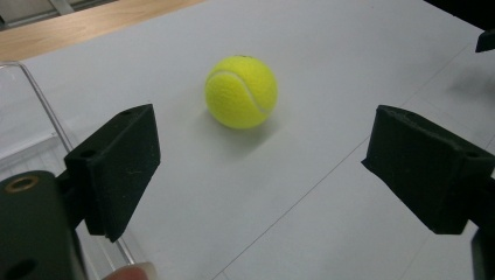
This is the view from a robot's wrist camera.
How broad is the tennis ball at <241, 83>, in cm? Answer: About 6.2 centimetres.
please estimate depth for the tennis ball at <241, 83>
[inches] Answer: About 8.1 inches.
